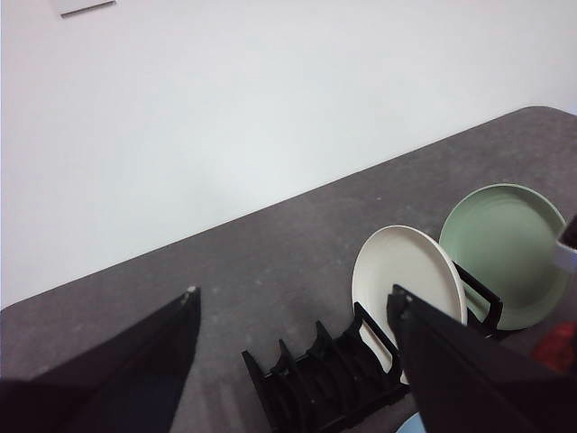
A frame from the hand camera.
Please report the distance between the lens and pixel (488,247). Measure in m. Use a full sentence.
From the lens, pixel (488,247) is about 0.605 meters away.
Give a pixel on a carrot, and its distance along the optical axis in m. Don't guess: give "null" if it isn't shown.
null
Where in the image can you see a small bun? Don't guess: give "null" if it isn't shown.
null
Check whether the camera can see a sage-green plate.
Yes
